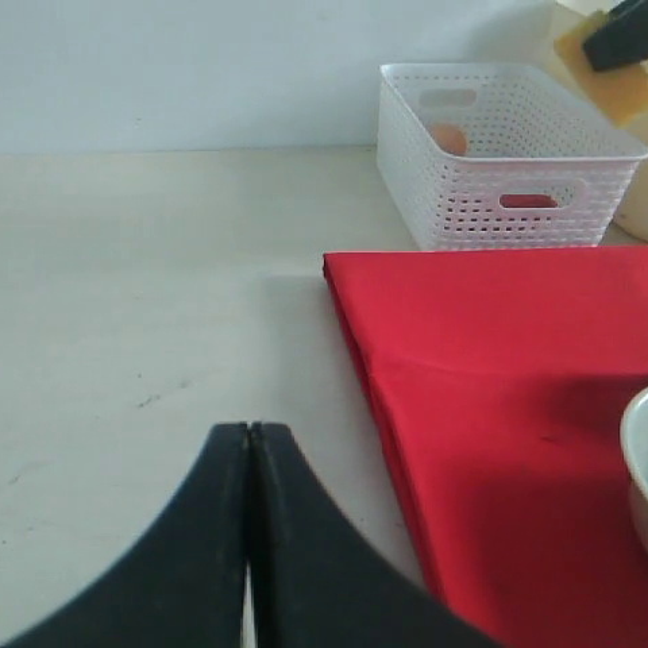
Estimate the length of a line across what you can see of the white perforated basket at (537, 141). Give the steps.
Physical size ≈ 22.8 cm
Edge pixels: (377, 156), (645, 156)
Size in the image = 645 − 377 = 268 px
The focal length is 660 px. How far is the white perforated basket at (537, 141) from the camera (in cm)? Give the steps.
Depth = focal length × physical size ÷ size in the image = 660 × 22.8 ÷ 268 = 56.1 cm
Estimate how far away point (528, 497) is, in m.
0.314
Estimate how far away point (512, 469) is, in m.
0.327
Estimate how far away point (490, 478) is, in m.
0.322
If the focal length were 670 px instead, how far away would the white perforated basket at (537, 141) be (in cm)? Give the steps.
Depth = focal length × physical size ÷ size in the image = 670 × 22.8 ÷ 268 = 57.0 cm
